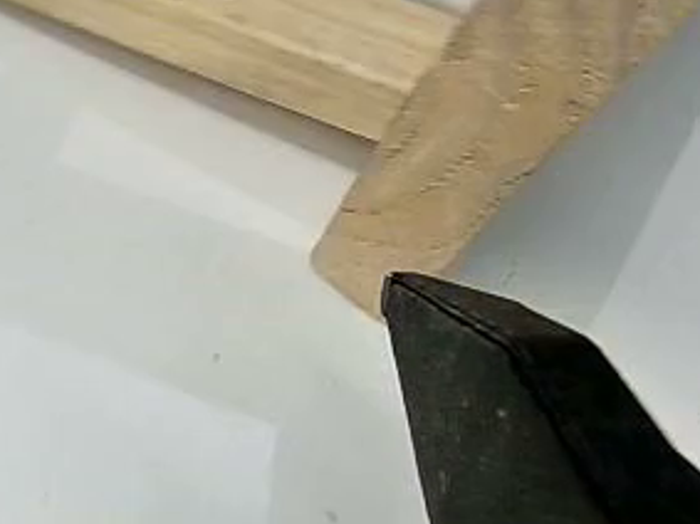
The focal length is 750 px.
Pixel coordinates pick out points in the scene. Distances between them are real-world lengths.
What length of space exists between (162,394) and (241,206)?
5.8cm

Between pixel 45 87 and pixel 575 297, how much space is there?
15.0cm

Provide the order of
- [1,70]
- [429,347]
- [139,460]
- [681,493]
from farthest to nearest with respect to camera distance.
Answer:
[1,70]
[139,460]
[429,347]
[681,493]

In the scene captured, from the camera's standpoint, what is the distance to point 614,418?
0.230 ft

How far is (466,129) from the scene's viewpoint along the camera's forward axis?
16.5 cm

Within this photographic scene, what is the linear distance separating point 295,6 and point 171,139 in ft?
0.168

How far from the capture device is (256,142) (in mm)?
206

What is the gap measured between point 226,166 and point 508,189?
73mm

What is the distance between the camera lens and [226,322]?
0.173 m

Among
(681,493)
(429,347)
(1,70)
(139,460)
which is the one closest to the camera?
(681,493)

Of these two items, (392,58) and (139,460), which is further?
(392,58)

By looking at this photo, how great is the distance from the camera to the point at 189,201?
18.8 cm

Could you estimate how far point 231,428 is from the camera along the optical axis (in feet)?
0.517

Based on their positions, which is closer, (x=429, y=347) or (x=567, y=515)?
(x=567, y=515)

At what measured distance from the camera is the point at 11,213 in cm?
16.8

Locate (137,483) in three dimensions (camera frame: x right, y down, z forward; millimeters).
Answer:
(-42, 44, 145)

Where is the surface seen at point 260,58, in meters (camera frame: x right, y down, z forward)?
(-0.024, -0.055, 0.200)

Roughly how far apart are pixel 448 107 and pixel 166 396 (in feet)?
0.279

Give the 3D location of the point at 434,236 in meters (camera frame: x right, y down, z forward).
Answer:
(0.018, -0.006, 0.178)

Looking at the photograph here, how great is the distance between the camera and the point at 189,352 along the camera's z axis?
6.46 inches

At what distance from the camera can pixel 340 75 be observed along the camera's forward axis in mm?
200
